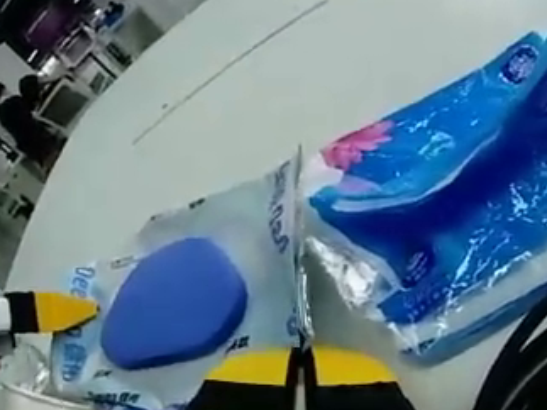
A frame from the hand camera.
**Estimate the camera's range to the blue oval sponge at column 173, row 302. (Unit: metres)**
approximately 0.183 metres

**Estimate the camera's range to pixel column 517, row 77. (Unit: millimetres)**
approximately 129 millimetres

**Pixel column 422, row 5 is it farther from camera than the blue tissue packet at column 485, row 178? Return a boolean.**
true

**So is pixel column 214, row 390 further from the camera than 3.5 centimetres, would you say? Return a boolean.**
true

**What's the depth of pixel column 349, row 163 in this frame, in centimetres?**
approximately 15.7 centimetres

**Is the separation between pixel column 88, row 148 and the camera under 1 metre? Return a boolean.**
true

